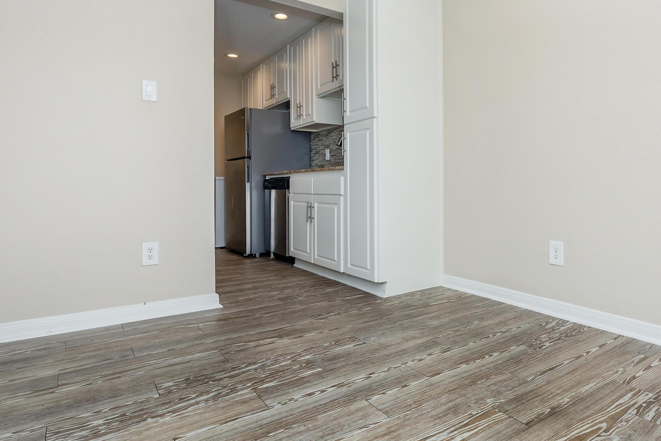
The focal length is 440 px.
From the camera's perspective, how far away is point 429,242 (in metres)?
2.98

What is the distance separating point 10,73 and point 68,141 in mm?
368

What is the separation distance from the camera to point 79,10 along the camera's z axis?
2287 millimetres

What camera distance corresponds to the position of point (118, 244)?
2.46 meters

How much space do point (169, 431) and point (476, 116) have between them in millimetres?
2269

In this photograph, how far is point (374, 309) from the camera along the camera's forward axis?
254 centimetres

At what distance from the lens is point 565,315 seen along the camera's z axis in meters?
2.20

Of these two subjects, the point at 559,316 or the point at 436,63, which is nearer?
the point at 559,316

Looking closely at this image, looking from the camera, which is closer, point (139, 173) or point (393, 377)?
point (393, 377)

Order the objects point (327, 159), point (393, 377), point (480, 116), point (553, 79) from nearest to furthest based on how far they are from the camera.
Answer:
point (393, 377), point (553, 79), point (480, 116), point (327, 159)

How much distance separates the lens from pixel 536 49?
2.25m

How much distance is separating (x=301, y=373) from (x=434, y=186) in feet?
5.61

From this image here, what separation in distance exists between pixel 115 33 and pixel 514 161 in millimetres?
2261

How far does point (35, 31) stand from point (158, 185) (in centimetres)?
90

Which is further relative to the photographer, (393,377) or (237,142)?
(237,142)

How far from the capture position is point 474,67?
2.65 metres

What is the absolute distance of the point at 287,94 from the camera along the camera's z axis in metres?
4.49

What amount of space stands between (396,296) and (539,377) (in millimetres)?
1293

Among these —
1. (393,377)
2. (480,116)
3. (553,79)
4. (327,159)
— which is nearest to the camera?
(393,377)

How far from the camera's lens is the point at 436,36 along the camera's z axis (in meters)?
2.90

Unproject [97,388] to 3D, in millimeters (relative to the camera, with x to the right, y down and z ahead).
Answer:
(-796, 579, 1697)

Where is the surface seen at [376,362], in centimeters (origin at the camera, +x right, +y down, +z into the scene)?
(20, 56, 179)

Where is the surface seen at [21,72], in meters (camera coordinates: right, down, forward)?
(-1.42, -0.70, 2.20)
